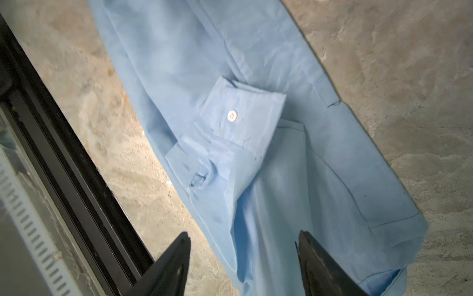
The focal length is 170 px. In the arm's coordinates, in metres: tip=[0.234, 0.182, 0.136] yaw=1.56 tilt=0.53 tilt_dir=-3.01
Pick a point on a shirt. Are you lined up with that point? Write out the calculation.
Shirt: pixel (179, 51)
Going straight down, the gripper lands at: (245, 212)
Offset right in the picture ≈ -0.089 m
Offset up in the picture ≈ 0.173 m
Picture right, in the arm's axes = (cos(yaw), sin(yaw)) = (cos(1.56), sin(1.56)) = (0.011, 1.000)
Picture up, in the arm's axes = (-sin(yaw), cos(yaw)) = (-1.000, 0.011)
Move = offset right * picture right + offset up * picture up = -0.089 * (0.011, 1.000) + 0.173 * (-1.000, 0.011) = (-0.174, -0.087) m
Target = tip + move = (0.234, 0.182) + (-0.174, -0.087) = (0.060, 0.095) m
Length of the move = sqrt((-0.174)^2 + (-0.087)^2) = 0.195 m
Lined up (within 0.02 m)? 0.195 >= 0.02, so no
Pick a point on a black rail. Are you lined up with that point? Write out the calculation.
Black rail: pixel (64, 153)
Going straight down, the gripper lands at: (245, 212)
Offset right in the picture ≈ -0.278 m
Offset up in the picture ≈ 0.050 m
Picture right, in the arm's axes = (cos(yaw), sin(yaw)) = (cos(1.56), sin(1.56)) = (0.011, 1.000)
Picture up, in the arm's axes = (-sin(yaw), cos(yaw)) = (-1.000, 0.011)
Move = offset right * picture right + offset up * picture up = -0.278 * (0.011, 1.000) + 0.050 * (-1.000, 0.011) = (-0.053, -0.277) m
Target = tip + move = (0.234, 0.182) + (-0.053, -0.277) = (0.181, -0.095) m
Length of the move = sqrt((-0.053)^2 + (-0.277)^2) = 0.282 m
Lined up (within 0.02 m)? 0.282 >= 0.02, so no
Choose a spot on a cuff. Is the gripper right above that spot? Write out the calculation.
Cuff: pixel (243, 113)
Going straight down, the gripper lands at: (245, 212)
Offset right in the picture ≈ -0.002 m
Offset up in the picture ≈ 0.086 m
Picture right, in the arm's axes = (cos(yaw), sin(yaw)) = (cos(1.56), sin(1.56)) = (0.011, 1.000)
Picture up, in the arm's axes = (-sin(yaw), cos(yaw)) = (-1.000, 0.011)
Move = offset right * picture right + offset up * picture up = -0.002 * (0.011, 1.000) + 0.086 * (-1.000, 0.011) = (-0.086, -0.001) m
Target = tip + move = (0.234, 0.182) + (-0.086, -0.001) = (0.148, 0.181) m
Length of the move = sqrt((-0.086)^2 + (-0.001)^2) = 0.086 m
Lined up (within 0.02 m)? 0.086 >= 0.02, so no
